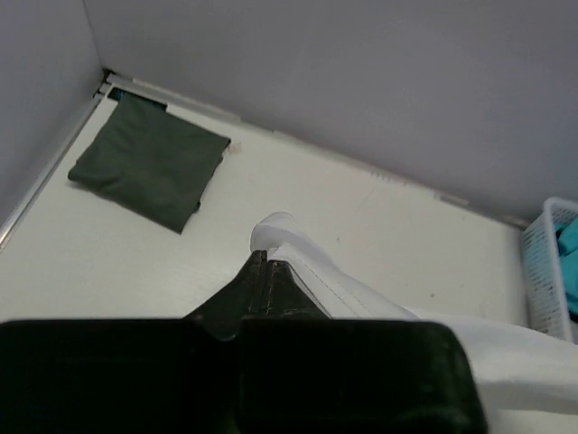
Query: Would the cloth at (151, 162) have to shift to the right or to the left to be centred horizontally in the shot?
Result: right
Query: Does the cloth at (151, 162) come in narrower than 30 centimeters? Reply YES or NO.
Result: YES
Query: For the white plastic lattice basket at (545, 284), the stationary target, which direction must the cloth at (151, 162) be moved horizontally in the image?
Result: right
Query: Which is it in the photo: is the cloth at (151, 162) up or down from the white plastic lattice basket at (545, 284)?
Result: up
